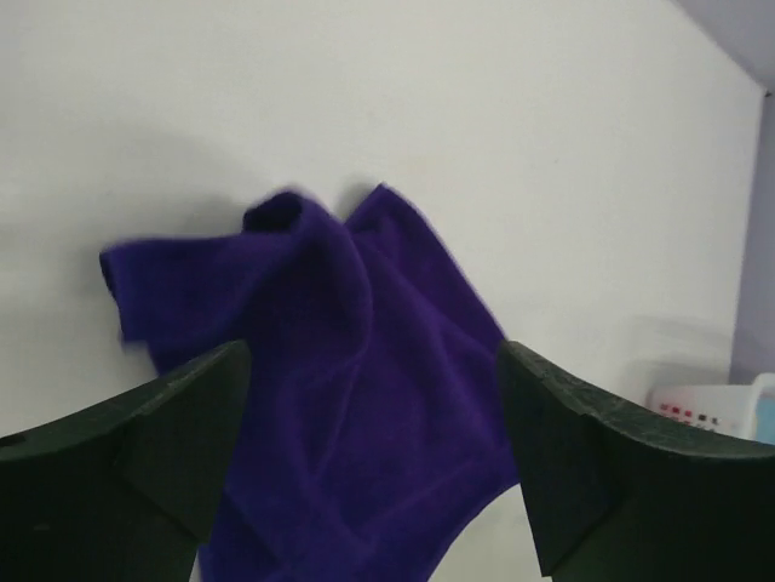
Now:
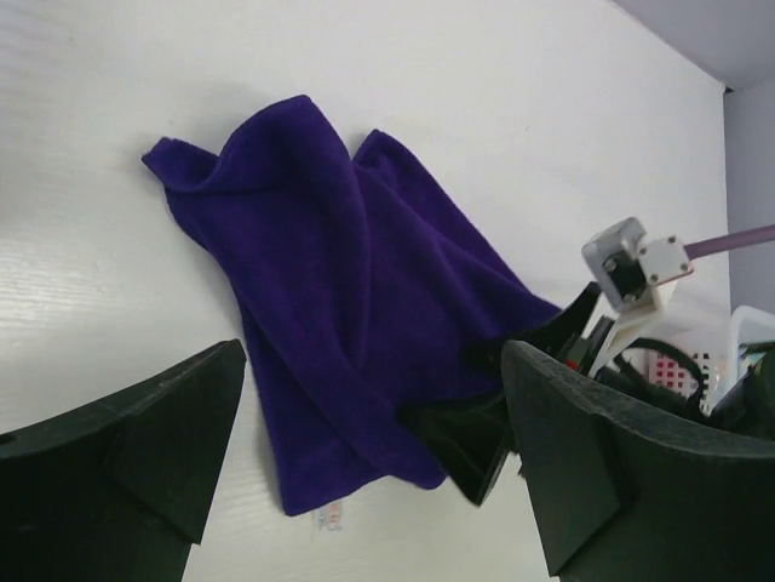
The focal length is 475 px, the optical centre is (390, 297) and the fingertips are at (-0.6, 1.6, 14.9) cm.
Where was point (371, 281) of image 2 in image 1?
[354, 386]
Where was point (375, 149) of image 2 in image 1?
[379, 209]
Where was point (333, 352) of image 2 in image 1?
[295, 471]
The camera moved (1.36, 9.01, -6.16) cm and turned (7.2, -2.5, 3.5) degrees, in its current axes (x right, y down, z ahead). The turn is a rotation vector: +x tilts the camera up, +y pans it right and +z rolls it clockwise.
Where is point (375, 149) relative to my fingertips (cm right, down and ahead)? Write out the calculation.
In image 1: (379, 209)
Lens distortion: small
With the camera's turn undone = (379, 209) rotated by (-7.2, 2.5, -3.5) degrees = (396, 270)
Parallax in y = 270 - 149 = 121 px
Pixels from centre = 270 - 297 = -27 px
Depth = (focal length × move down - pixels from centre × move ahead) / parallax = (475 × 9.01 - (-27) × (-6.16)) / 121 = (4279.75 - 166.32) / 121 = 4113.43 / 121 = 34.0 cm
Right of the camera = (x - centre x) × depth / focal length = (375 - 390) × 34.0 / 475 = -1.1 cm
Down from the camera = (y - centre y) × depth / focal length = (149 - 297) × 34.0 / 475 = -10.6 cm
Offset = (right, down, depth) - fingertips = (-1.1, -10.6, 34.0) - (-0.6, 1.6, 14.9) = (-0.5, -12.2, 19.1) cm
Between the fingers? no
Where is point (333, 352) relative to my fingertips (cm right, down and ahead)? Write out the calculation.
In image 1: (295, 471)
Lens distortion: small
With the camera's turn undone = (295, 471) rotated by (-7.2, 2.5, -3.5) degrees = (325, 546)
Parallax in y = 546 - 352 = 194 px
Pixels from centre = 546 - 297 = 249 px
Depth = (focal length × move down - pixels from centre × move ahead) / parallax = (475 × 9.01 - 249 × (-6.16)) / 194 = (4279.75 - (-1533.84)) / 194 = 5813.59 / 194 = 30.0 cm
Right of the camera = (x - centre x) × depth / focal length = (333 - 390) × 30.0 / 475 = -3.6 cm
Down from the camera = (y - centre y) × depth / focal length = (352 - 297) × 30.0 / 475 = 3.5 cm
Offset = (right, down, depth) - fingertips = (-3.6, 3.5, 30.0) - (-0.6, 1.6, 14.9) = (-3.0, 1.9, 15.1) cm
Between the fingers? no
